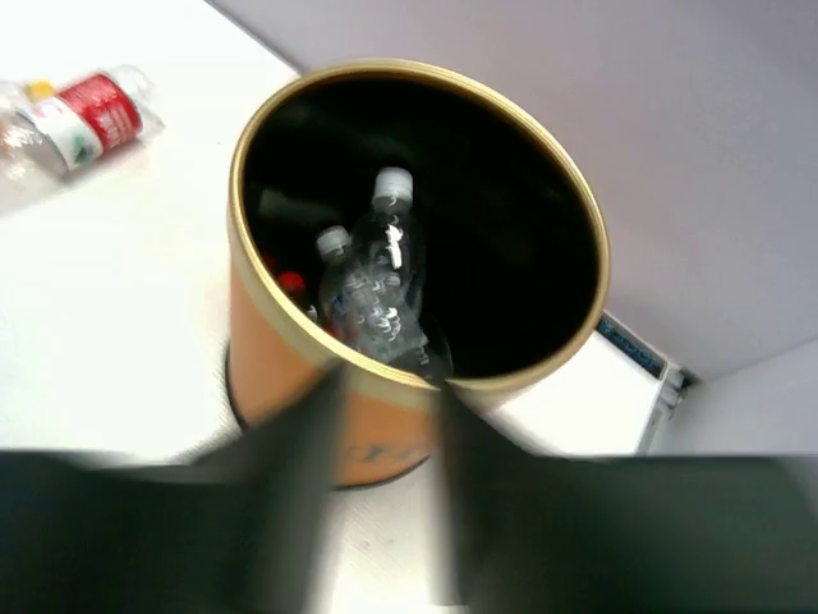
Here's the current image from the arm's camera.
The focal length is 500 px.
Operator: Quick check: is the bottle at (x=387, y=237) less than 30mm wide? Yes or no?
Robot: no
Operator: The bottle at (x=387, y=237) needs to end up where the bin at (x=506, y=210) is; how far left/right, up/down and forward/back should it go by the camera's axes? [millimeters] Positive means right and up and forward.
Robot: 87, 16, -24
